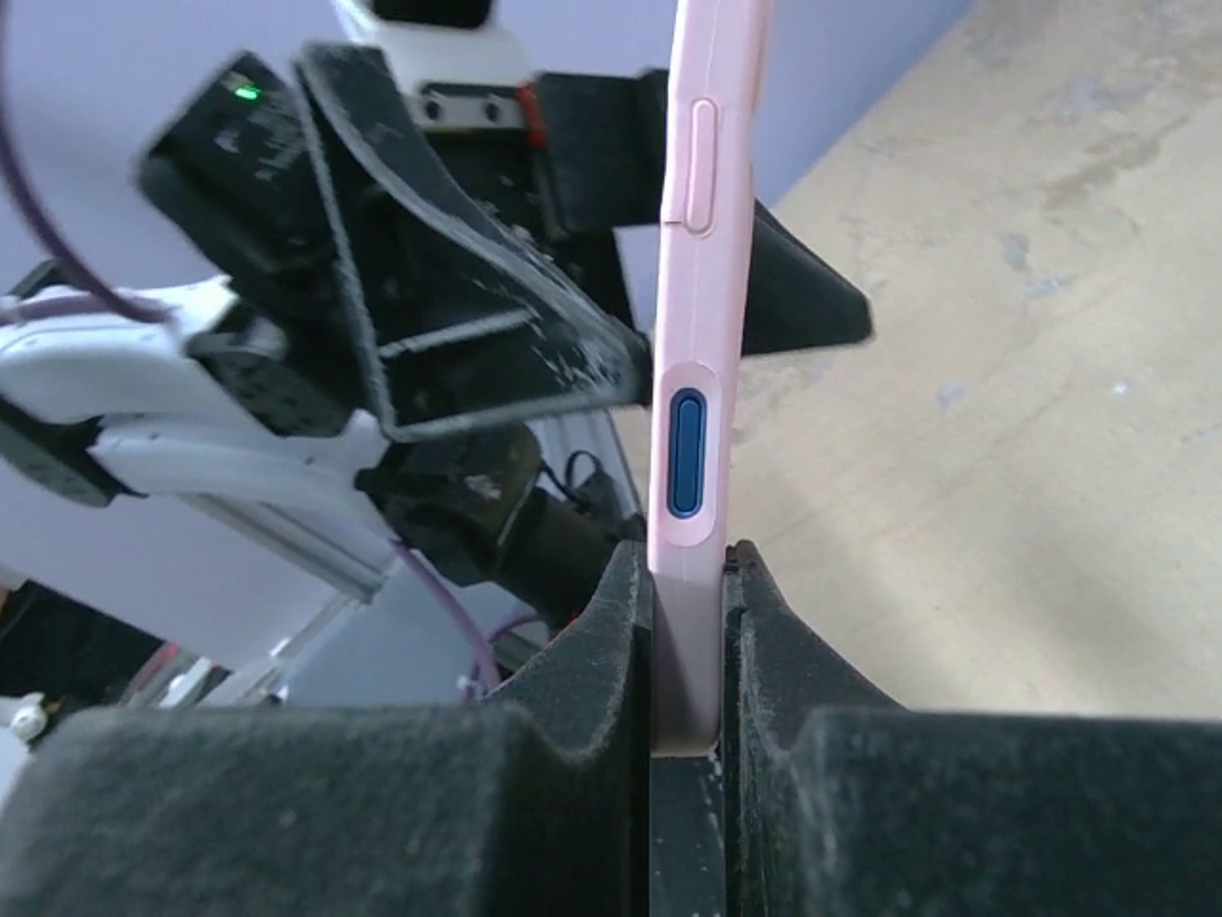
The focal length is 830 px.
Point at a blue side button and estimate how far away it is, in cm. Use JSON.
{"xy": [686, 449], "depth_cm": 11.2}
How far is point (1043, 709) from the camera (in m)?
0.277
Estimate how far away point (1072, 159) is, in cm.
43.7
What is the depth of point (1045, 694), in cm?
28.0
